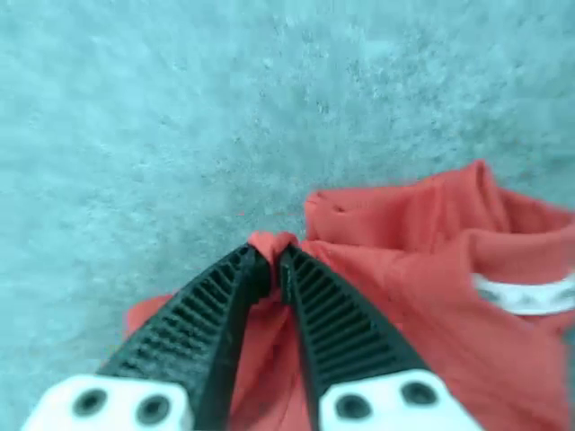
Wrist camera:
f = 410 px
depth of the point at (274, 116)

approx. 18.9 cm

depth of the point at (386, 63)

approx. 18.0 cm

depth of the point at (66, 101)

approx. 21.1 cm

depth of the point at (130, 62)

approx. 20.5 cm

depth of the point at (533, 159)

approx. 16.5 cm

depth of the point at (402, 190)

approx. 16.3 cm

